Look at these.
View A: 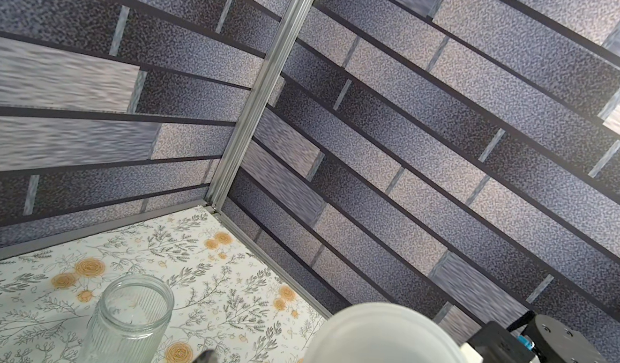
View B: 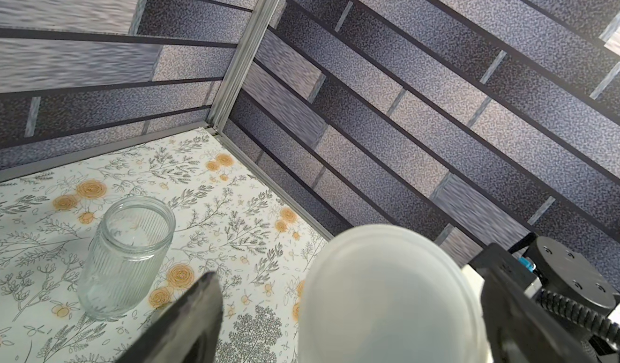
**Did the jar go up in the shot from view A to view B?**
Yes.

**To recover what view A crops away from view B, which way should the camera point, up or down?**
Down.

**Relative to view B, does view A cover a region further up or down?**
Up.

